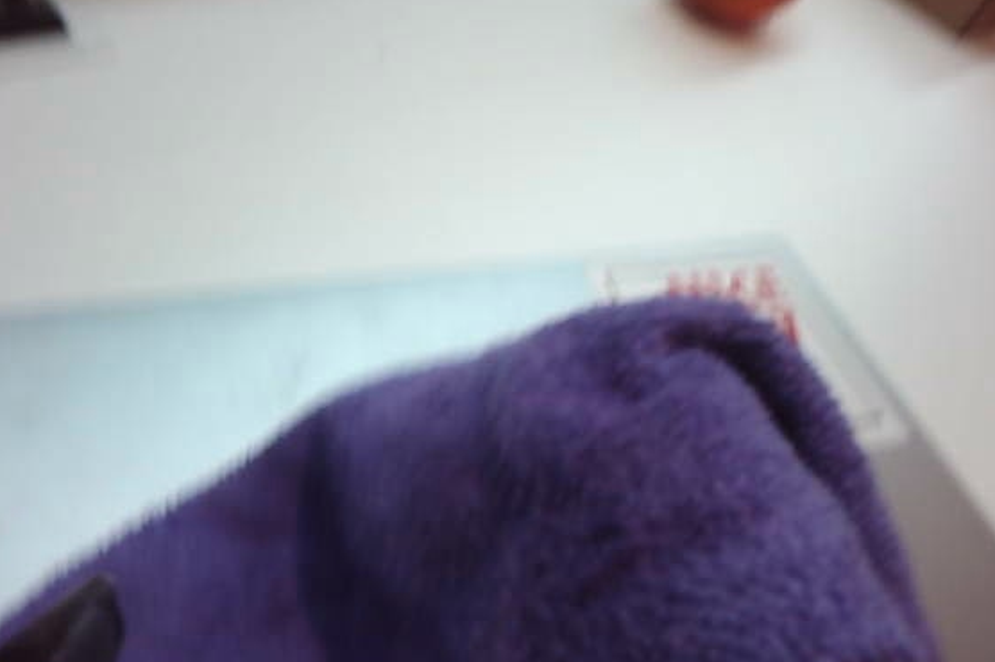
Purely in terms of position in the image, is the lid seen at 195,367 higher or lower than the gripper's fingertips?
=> In the image, the lid seen at 195,367 appears higher than the gripper's fingertips.
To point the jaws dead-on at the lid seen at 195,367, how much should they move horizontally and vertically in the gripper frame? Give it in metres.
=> You'd move 0.079m left and 0.051m down.
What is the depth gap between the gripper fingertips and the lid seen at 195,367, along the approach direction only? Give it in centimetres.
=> Estimated 12.0cm.
